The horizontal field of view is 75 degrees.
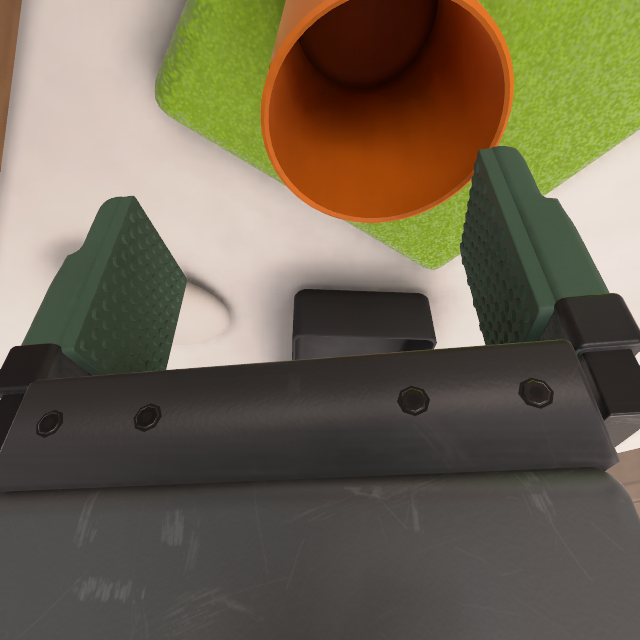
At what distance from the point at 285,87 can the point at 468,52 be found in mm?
62

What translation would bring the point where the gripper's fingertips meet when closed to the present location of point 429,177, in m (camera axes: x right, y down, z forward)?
(0.042, -0.021, 0.018)

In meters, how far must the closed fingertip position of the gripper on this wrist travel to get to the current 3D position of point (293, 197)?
0.16

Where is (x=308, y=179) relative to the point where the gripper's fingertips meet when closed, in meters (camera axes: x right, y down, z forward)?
(-0.001, -0.019, 0.015)

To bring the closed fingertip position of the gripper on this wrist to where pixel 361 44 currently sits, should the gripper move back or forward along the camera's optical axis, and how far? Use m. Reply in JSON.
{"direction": "forward", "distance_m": 0.048}

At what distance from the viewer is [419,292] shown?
1.202 ft

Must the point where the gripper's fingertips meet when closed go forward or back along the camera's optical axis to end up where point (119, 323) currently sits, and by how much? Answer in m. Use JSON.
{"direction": "back", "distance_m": 0.022}

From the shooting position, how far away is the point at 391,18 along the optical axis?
168 mm

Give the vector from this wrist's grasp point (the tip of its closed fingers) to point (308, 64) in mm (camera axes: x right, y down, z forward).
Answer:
(-2, -81, 52)

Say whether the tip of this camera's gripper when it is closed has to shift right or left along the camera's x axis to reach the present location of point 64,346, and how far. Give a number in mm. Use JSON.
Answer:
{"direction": "left", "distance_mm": 52}

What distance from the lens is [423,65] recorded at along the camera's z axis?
0.569 ft

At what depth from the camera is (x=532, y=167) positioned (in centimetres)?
23.5

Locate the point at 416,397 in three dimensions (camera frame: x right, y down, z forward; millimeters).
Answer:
(15, 12, 63)

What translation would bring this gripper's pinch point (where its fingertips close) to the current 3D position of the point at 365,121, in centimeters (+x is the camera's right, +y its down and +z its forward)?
(2.3, -5.5, 4.9)

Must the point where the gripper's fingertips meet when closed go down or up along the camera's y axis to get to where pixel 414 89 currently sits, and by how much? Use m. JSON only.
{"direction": "up", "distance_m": 0.067}

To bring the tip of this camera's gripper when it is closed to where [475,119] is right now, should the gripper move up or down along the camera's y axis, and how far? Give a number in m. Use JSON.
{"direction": "up", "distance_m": 0.035}

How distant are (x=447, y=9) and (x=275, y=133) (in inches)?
3.41

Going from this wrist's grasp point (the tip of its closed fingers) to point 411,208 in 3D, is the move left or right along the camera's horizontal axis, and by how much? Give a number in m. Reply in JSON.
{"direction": "right", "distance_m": 0.035}

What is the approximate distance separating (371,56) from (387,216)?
0.280 ft

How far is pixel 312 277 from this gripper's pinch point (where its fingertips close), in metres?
0.22
